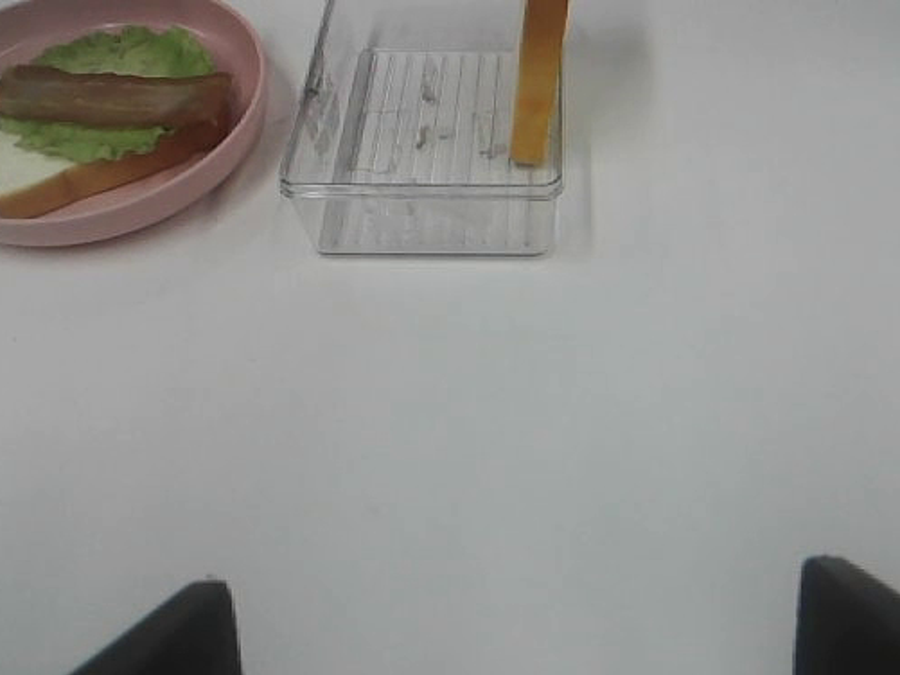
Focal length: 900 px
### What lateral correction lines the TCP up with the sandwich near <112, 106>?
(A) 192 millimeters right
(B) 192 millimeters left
(B)

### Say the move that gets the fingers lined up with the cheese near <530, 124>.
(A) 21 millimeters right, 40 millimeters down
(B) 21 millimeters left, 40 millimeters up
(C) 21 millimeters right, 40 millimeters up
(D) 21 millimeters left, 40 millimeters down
(C)

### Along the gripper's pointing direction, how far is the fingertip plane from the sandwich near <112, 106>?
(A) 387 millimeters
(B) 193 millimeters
(A)

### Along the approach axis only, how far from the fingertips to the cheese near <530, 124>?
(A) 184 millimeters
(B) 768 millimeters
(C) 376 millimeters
(C)

